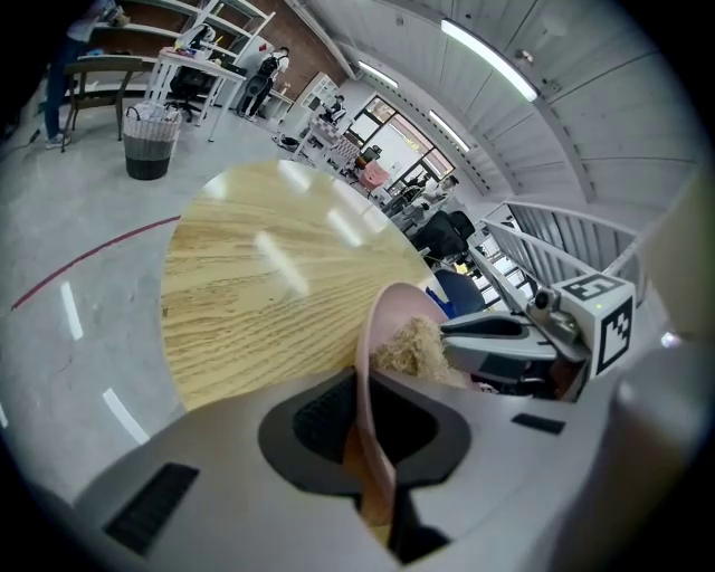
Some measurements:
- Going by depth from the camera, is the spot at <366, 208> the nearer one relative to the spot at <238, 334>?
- nope
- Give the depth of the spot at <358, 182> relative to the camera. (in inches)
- 177.4 inches
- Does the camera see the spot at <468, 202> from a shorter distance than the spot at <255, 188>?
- nope
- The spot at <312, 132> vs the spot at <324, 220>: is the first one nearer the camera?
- nope
